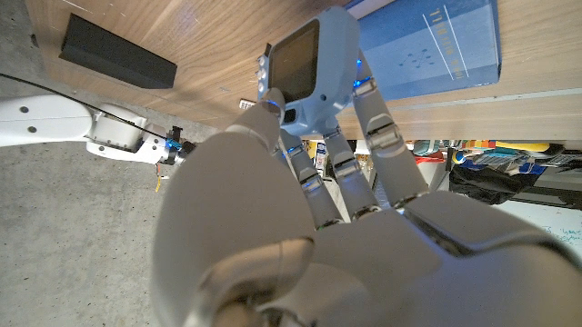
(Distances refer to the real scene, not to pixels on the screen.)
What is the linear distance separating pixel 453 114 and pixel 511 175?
1312mm

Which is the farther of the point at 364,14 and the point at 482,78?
the point at 482,78

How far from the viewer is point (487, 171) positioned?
4.167 ft

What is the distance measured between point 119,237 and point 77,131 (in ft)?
1.710

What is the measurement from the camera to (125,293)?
2.454 ft

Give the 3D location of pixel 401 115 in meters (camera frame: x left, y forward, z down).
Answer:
(-0.230, 0.424, -0.112)

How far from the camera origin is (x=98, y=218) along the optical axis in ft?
2.203

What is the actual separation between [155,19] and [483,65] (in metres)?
0.358

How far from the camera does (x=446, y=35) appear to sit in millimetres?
169

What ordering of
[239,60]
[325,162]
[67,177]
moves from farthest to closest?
1. [325,162]
2. [67,177]
3. [239,60]

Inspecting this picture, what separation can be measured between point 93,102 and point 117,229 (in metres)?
0.397

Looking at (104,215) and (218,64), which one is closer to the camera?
(218,64)

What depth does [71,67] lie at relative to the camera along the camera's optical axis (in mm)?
442

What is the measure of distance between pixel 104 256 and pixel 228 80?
744 millimetres

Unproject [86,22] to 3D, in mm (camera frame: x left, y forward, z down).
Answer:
(265, 261, -180)

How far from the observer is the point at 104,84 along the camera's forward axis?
518mm

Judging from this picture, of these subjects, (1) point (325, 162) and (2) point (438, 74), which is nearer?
(2) point (438, 74)

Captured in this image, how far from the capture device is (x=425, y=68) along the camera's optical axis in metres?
0.215

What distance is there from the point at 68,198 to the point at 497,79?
1000 millimetres

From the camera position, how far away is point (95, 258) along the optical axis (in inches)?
26.63

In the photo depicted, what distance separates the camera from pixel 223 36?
253 mm

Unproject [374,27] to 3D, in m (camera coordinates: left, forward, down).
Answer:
(-0.071, 0.173, -0.115)

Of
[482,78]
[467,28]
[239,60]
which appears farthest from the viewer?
[239,60]
